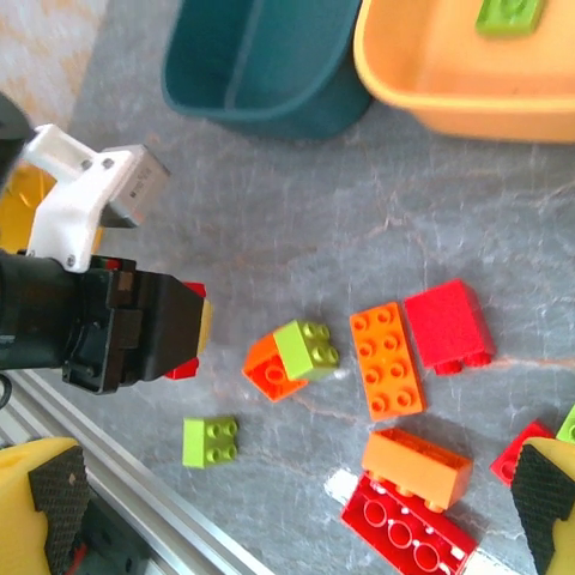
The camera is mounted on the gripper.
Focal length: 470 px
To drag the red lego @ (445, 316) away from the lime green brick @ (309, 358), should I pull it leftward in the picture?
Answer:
no
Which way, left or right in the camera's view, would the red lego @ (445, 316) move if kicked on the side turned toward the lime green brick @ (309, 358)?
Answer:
right
